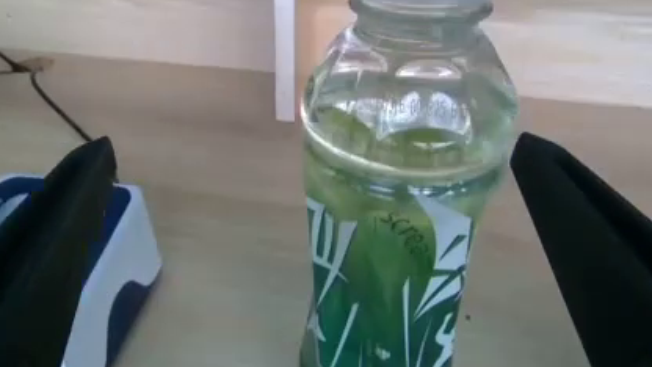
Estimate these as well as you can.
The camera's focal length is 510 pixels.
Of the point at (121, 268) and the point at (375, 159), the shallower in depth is the point at (375, 159).
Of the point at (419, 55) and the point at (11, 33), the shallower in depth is the point at (419, 55).
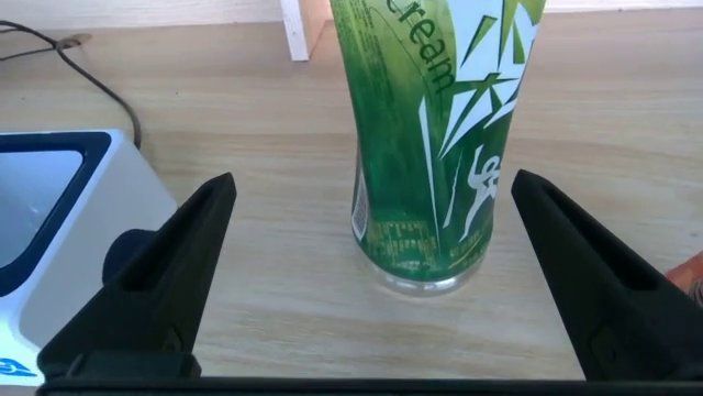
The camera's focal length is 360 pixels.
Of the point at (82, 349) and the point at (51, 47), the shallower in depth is the point at (82, 349).
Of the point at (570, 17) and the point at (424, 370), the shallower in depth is the point at (424, 370).
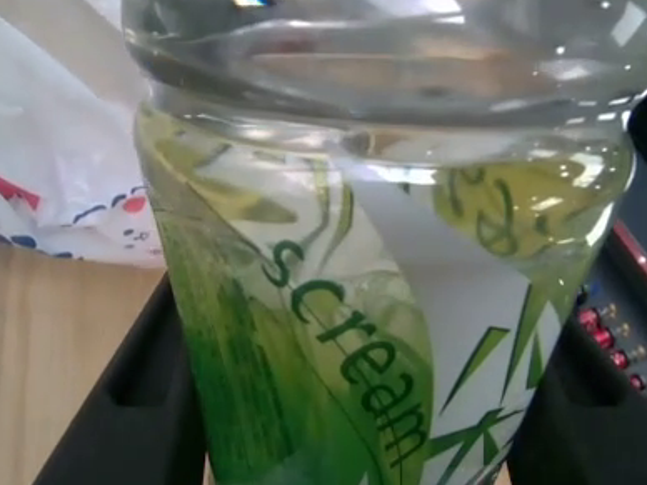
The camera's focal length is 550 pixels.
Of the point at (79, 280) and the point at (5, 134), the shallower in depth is the point at (5, 134).
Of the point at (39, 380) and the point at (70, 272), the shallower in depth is the point at (39, 380).
